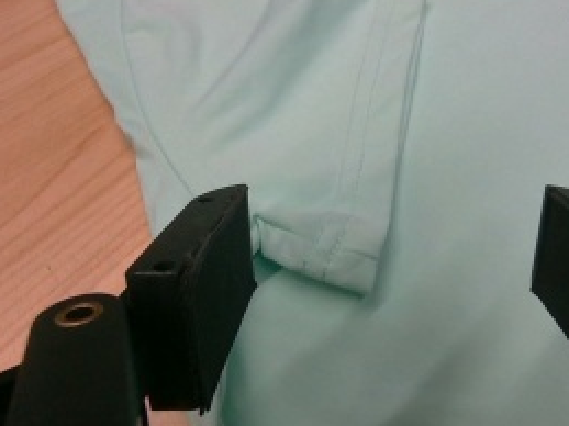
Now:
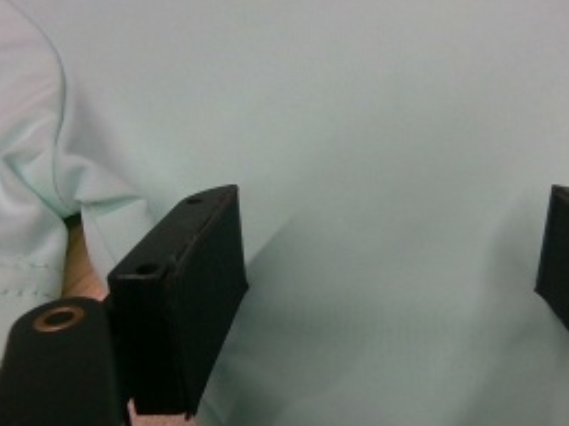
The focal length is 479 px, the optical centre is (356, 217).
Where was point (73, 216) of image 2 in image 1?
hidden
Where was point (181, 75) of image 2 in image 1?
hidden
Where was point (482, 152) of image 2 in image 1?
[471, 300]
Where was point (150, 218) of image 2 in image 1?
hidden
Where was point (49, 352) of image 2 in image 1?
on the gripper
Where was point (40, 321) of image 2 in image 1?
on the gripper
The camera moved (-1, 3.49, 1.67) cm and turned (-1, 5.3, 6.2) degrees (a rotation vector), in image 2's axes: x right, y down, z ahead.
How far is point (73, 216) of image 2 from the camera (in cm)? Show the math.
Match in image 1: hidden, so can't triangulate
Depth by eye: about 10.6 cm
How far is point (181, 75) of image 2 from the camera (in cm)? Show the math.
Match in image 1: hidden, so can't triangulate
Depth by eye: about 13.4 cm
